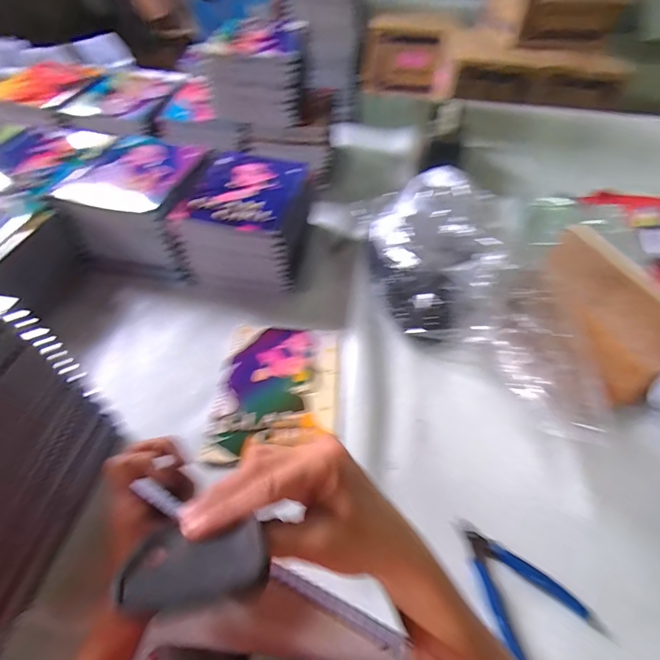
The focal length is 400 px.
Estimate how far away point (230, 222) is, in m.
0.57
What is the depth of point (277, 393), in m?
0.49
